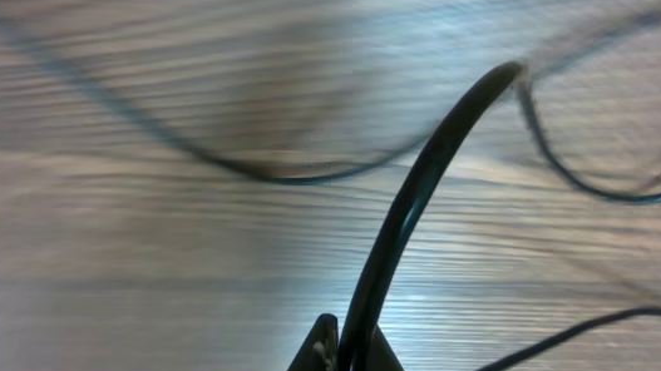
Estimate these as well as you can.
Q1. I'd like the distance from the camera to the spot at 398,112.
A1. About 20.3 cm.

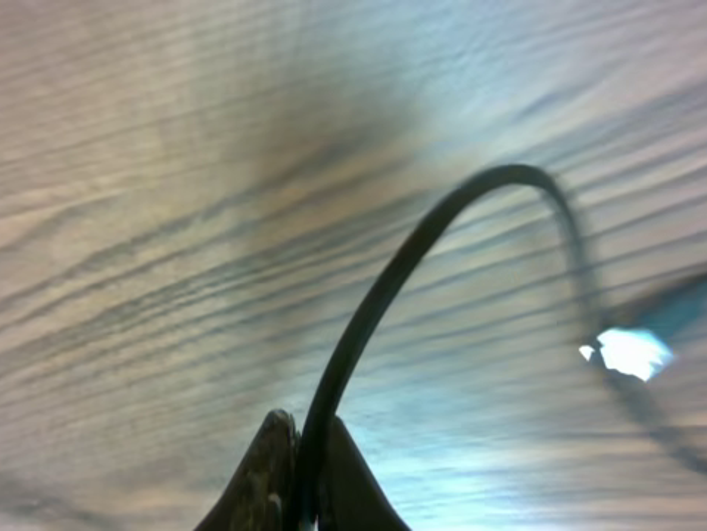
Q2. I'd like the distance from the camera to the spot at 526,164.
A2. About 16.0 cm.

